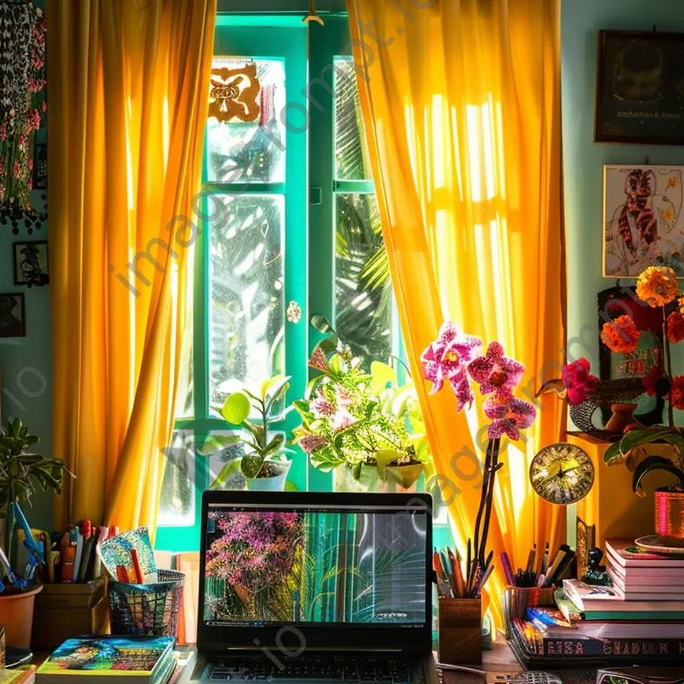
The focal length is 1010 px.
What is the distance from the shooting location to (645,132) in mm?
2303

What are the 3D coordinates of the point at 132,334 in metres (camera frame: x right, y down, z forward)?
(-0.47, -0.02, 2.25)

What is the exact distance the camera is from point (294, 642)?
183cm

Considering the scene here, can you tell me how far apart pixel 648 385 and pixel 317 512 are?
675 mm

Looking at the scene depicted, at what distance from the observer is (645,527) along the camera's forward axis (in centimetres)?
203

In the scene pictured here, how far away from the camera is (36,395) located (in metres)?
2.33

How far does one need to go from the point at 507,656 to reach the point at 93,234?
124 centimetres

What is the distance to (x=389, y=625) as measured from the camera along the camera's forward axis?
1838mm

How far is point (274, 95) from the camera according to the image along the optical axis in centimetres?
238

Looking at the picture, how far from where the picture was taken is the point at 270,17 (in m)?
2.34

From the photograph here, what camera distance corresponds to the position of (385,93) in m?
2.22

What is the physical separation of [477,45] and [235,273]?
741 mm

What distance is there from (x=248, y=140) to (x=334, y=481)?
2.68ft

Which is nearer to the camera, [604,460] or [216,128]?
[604,460]

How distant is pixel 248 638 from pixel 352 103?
4.10 feet

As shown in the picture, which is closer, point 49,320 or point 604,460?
point 604,460

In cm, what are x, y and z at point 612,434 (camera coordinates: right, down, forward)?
(54, 19, 205)

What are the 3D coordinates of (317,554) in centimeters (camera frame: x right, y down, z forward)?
(-4, 39, 186)

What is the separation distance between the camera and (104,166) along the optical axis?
224 centimetres

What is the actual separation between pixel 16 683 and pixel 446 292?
3.91 ft
